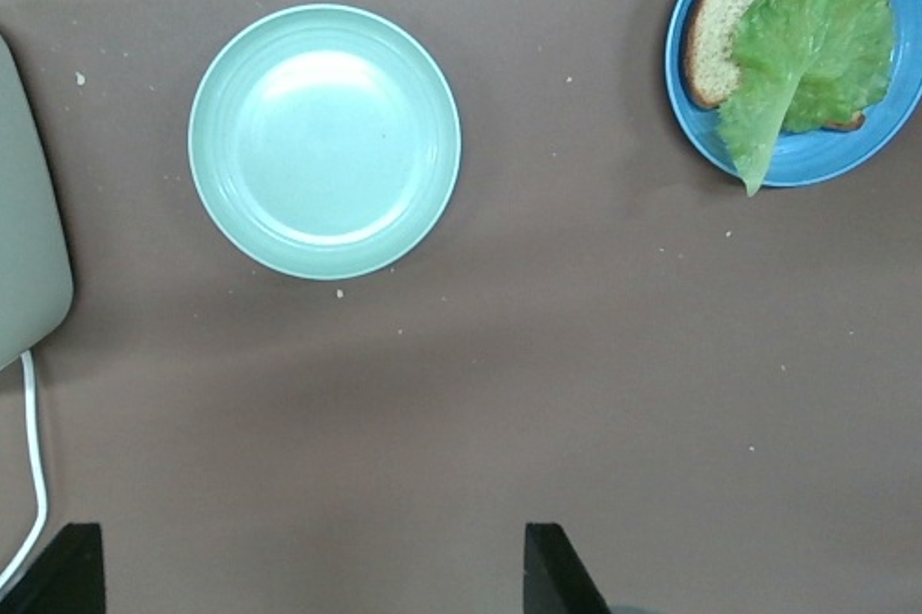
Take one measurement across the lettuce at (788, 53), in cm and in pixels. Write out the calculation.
Physical size ≈ 10.9 cm
Endpoints: (751, 4), (840, 122)
Apparent size = √((840 - 751)² + (122 - 4)²) = 148 px
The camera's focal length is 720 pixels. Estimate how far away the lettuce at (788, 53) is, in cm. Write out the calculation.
Distance = focal length × physical size / apparent size = 720 × 10.9 / 148 = 53.0 cm
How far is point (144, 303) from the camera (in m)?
0.57
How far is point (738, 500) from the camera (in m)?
0.62
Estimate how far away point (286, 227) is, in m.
0.55
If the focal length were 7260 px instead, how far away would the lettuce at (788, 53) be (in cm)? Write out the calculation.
Distance = focal length × physical size / apparent size = 7260 × 10.9 / 148 = 534.7 cm
